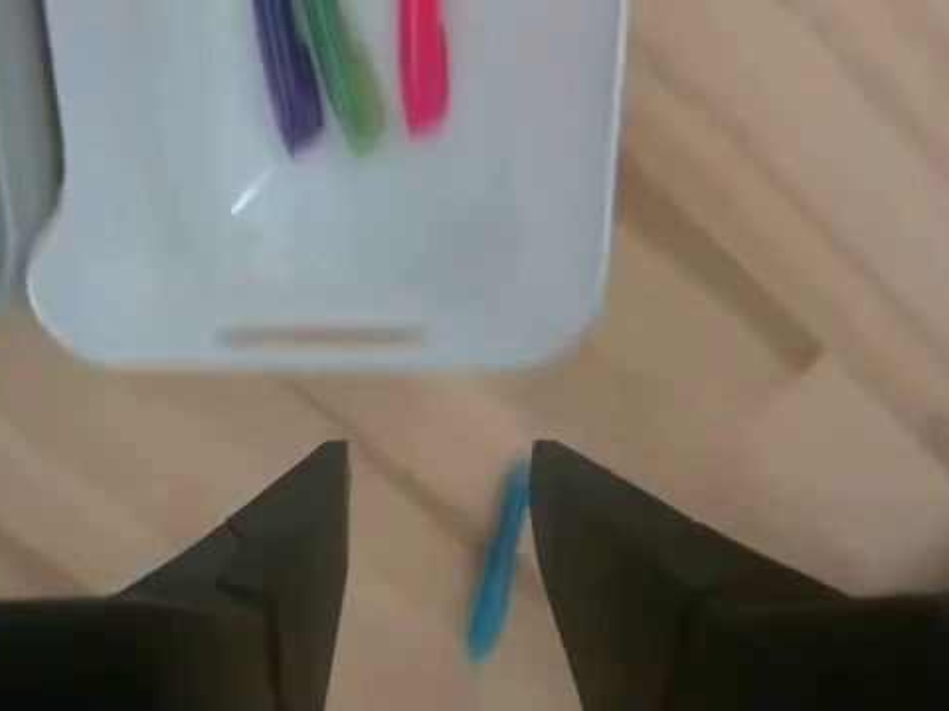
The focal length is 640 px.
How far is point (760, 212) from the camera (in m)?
0.221
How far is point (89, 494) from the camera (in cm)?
26.3
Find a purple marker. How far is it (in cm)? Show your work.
Position in the image: (281, 46)
Edge pixels: (267, 79), (313, 68)
Apparent size = √((313 - 267)² + (79 - 68)²) = 47 px
True size ≈ 1.5 cm
Depth = focal length · true size / apparent size = 640 · 1.5 / 47 = 20.4 cm
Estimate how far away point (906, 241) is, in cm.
22.2
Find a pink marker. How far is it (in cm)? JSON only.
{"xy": [422, 32], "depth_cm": 20.2}
